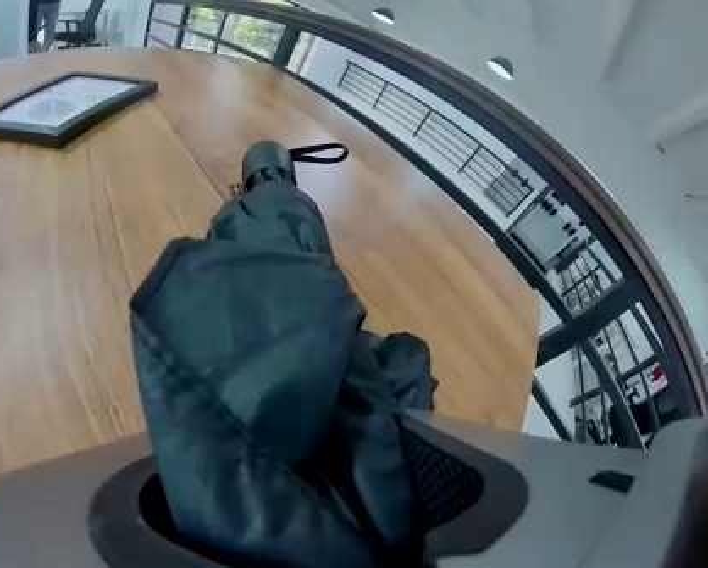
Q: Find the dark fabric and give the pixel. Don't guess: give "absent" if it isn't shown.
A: (268, 356)
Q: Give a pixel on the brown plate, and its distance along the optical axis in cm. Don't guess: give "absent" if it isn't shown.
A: absent
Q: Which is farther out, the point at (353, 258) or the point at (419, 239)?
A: the point at (419, 239)
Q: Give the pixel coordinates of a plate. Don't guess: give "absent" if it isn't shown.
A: absent
